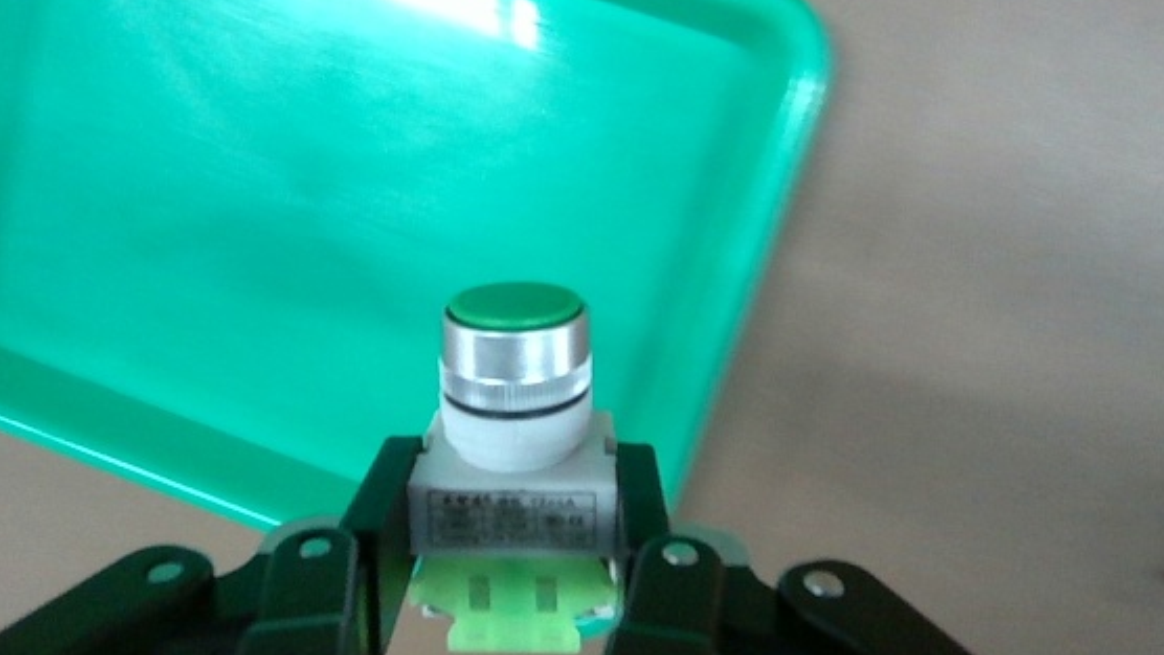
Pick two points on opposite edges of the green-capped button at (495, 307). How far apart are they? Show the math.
Physical size: about 2.4 cm
Opposite edges: (449, 307), (580, 307)
Size in the image = 580 - 449 = 131 px
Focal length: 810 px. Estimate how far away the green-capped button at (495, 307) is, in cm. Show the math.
Depth = focal length * physical size / size in the image = 810 * 2.4 / 131 = 14.8 cm
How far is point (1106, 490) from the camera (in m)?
0.297
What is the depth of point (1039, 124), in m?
0.278
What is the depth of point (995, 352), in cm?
29.4
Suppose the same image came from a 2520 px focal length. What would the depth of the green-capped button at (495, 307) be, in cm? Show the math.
Depth = focal length * physical size / size in the image = 2520 * 2.4 / 131 = 46.2 cm
